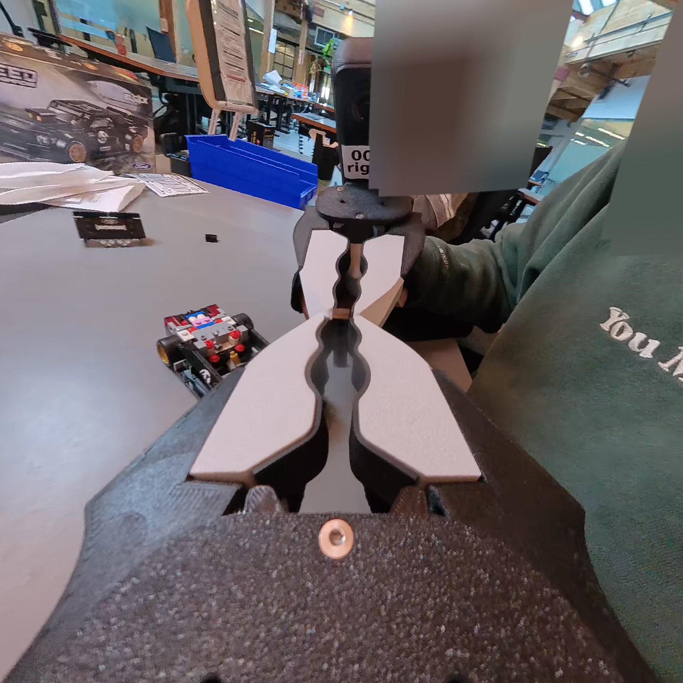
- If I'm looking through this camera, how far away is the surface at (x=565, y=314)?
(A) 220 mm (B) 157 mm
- (A) 220 mm
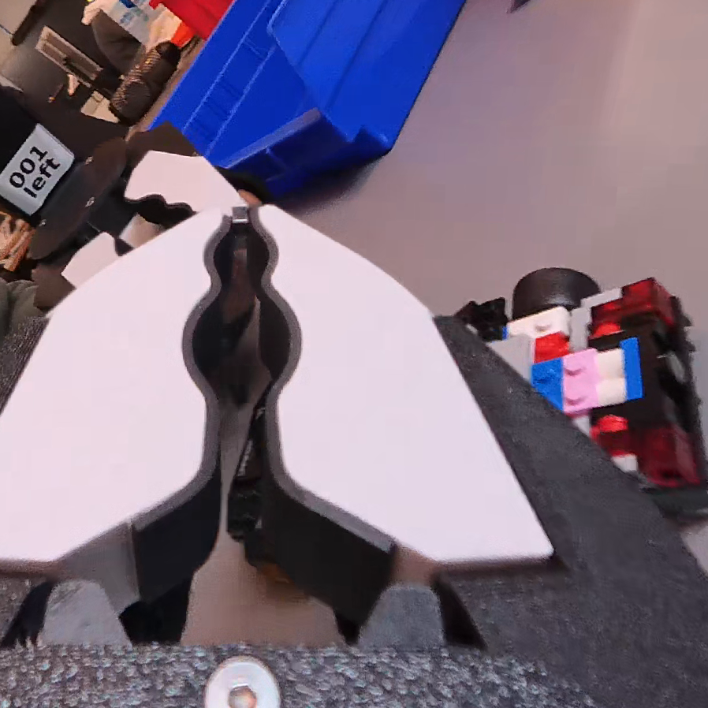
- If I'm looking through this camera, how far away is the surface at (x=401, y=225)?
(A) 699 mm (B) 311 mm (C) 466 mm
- (B) 311 mm
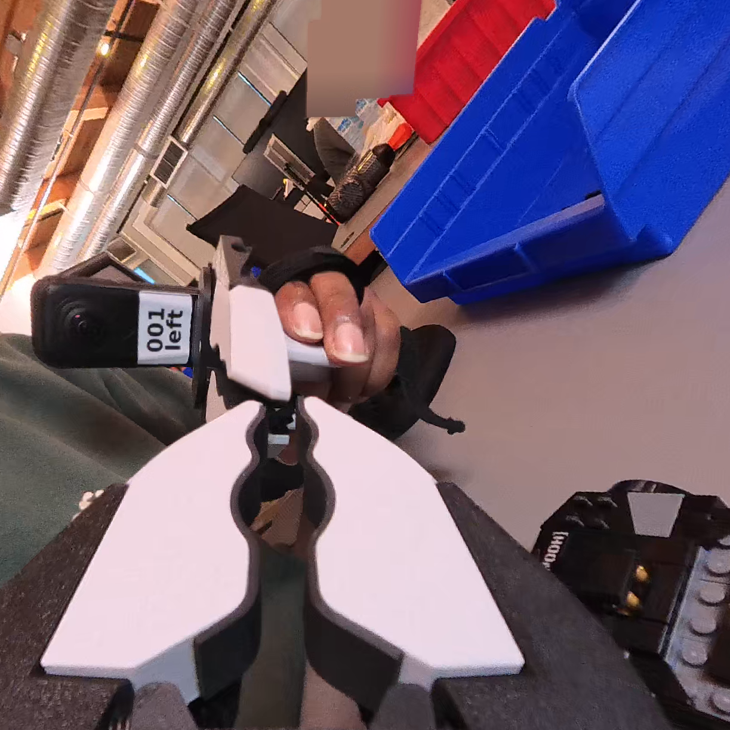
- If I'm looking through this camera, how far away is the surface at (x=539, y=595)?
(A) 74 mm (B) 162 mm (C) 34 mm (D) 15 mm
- (A) 74 mm
